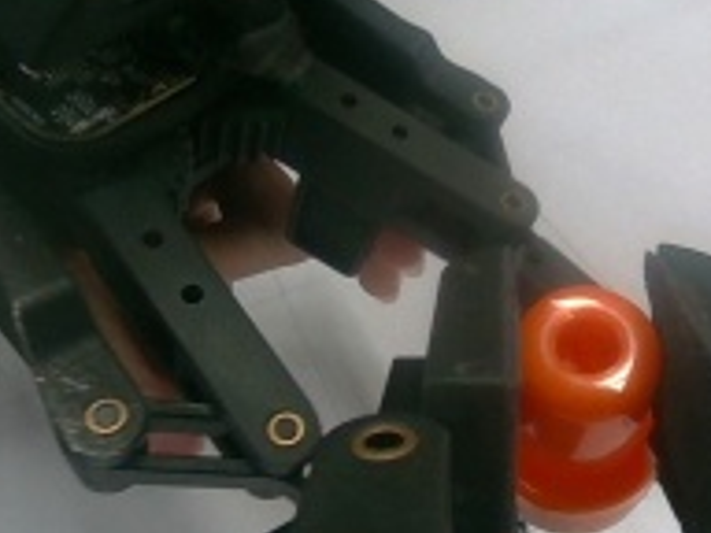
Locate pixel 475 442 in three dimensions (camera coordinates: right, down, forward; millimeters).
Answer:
(11, 16, 70)

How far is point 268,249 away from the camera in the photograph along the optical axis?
0.627ft

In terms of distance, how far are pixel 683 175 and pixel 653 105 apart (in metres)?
0.050

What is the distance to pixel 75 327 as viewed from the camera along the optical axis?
0.384ft

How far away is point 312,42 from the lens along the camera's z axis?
0.153 m

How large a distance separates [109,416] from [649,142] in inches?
9.64

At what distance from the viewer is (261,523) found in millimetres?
215

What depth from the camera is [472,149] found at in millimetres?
152

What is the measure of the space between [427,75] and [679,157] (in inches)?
6.95

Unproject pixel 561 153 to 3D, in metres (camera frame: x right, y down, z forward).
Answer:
(0.080, -0.044, 0.305)

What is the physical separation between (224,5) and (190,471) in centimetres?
7.3

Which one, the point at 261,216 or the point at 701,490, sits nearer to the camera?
the point at 701,490

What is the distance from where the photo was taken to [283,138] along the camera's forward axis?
0.485ft

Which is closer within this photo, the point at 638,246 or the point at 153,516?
the point at 153,516

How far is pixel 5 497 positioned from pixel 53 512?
1.8 centimetres

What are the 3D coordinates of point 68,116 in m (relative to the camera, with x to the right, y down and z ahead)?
(-0.040, -0.021, 0.124)

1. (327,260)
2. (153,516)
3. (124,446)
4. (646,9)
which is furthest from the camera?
(646,9)

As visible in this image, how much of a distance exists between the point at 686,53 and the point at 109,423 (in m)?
0.312

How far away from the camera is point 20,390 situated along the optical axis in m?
0.276

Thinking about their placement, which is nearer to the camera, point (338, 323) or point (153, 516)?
point (153, 516)

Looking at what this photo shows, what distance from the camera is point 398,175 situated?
140mm

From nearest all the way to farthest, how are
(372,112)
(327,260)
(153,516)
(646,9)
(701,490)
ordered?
(701,490) < (372,112) < (327,260) < (153,516) < (646,9)

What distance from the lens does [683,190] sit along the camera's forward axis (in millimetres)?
272
